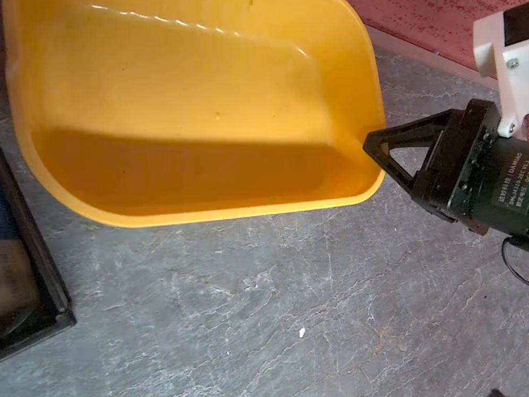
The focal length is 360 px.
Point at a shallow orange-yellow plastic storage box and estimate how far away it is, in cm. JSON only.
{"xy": [197, 96], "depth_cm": 28.1}
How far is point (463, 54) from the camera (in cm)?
52.3
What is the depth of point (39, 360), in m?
0.21
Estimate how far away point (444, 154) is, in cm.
22.7
